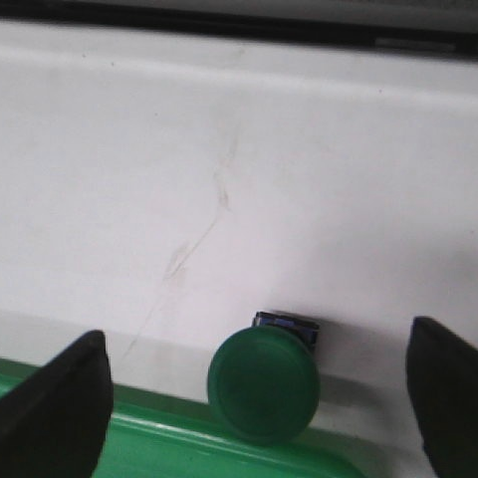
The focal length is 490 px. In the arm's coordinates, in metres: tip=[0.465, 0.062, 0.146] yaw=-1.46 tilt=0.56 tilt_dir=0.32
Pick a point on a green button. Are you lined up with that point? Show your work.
Green button: at (262, 372)
Spot straight below the gripper: (284, 349)
Error right in the picture ≈ -0.008 m
Error up in the picture ≈ -0.008 m
Picture right, in the arm's axes = (cos(yaw), sin(yaw)) = (cos(-1.46), sin(-1.46)) = (0.111, -0.994)
Picture up, in the arm's axes = (-sin(yaw), cos(yaw)) = (0.994, 0.111)
Move = error right × picture right + error up × picture up = -0.008 × (0.111, -0.994) + (-0.008) × (0.994, 0.111) = (-0.009, 0.007) m
Goal = tip + move = (0.465, 0.062) + (-0.009, 0.007) = (0.456, 0.069) m
Length of the move = √((-0.009)² + 0.007²) = 0.011 m
Lined up (within 0.02 m)? 0.011 < 0.02, so yes
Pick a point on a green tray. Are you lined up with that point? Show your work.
Green tray: at (155, 443)
Spot straight below the gripper: (284, 349)
Error right in the picture ≈ -0.071 m
Error up in the picture ≈ -0.048 m
Picture right, in the arm's axes = (cos(yaw), sin(yaw)) = (cos(-1.46), sin(-1.46)) = (0.111, -0.994)
Picture up, in the arm's axes = (-sin(yaw), cos(yaw)) = (0.994, 0.111)
Move = error right × picture right + error up × picture up = -0.071 × (0.111, -0.994) + (-0.048) × (0.994, 0.111) = (-0.056, 0.065) m
Goal = tip + move = (0.465, 0.062) + (-0.056, 0.065) = (0.409, 0.127) m
Length of the move = √((-0.056)² + 0.065²) = 0.086 m
Lined up (within 0.02 m)? 0.086 ≥ 0.02, so no
